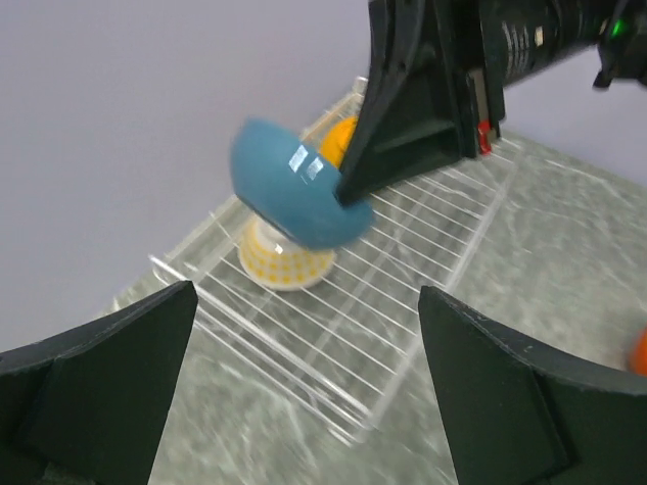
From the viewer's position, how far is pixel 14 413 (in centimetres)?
6.2

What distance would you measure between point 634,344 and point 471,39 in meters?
0.500

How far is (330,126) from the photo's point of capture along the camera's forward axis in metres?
0.732

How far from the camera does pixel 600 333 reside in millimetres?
518

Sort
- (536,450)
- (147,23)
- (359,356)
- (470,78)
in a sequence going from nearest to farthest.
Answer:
(536,450) → (470,78) → (147,23) → (359,356)

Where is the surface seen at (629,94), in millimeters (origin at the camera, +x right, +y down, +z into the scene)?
(483, -234, 630)

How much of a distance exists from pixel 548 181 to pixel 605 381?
0.716 meters

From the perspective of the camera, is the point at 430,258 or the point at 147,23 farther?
the point at 430,258

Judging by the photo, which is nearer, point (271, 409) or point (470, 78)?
point (470, 78)

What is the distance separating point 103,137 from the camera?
1.304 feet

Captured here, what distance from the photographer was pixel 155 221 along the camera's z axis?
0.516 meters

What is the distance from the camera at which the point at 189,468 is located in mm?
404

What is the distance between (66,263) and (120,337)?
0.410 metres

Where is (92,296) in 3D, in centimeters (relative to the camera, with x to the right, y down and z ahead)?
(-28.2, 6.6, 48.3)

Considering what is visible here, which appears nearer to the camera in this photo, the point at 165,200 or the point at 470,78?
the point at 470,78

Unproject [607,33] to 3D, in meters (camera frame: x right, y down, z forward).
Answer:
(0.176, -0.130, 0.248)

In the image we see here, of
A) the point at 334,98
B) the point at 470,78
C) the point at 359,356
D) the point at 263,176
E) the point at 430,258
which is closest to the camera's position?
the point at 470,78

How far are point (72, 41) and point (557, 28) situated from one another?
362 mm

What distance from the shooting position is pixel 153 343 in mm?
113

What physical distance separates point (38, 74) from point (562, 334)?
0.629m

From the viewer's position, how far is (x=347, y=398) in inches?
17.50

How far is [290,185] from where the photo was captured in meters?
0.231

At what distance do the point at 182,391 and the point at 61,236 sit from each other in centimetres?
21.1
